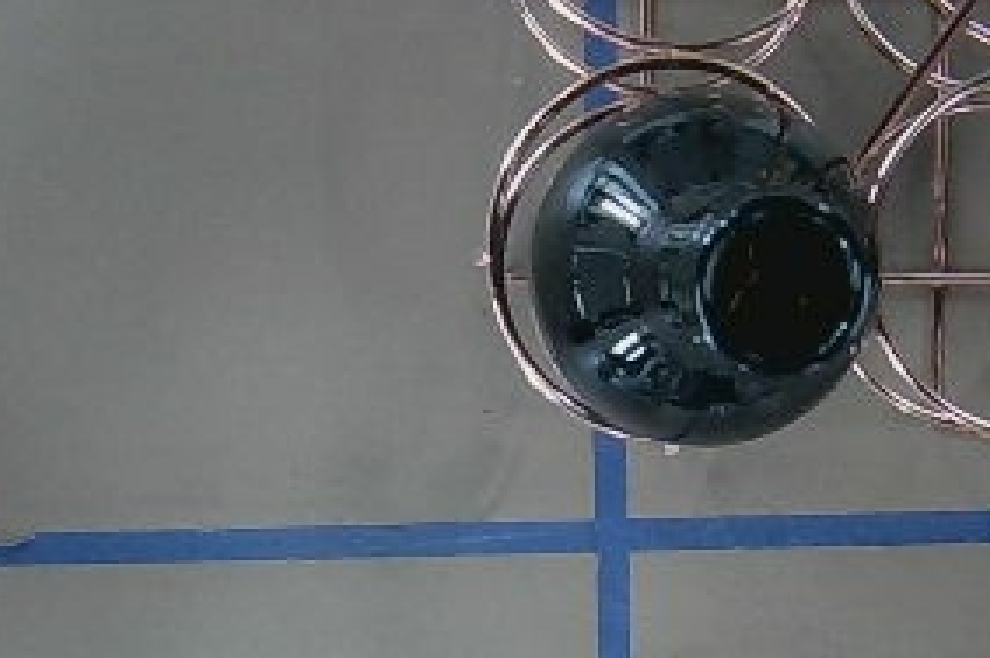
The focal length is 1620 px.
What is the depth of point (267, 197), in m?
0.471
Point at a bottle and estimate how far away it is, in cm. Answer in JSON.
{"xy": [701, 250], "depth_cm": 22.9}
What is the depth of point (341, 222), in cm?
47.3
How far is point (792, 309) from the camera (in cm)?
22.9
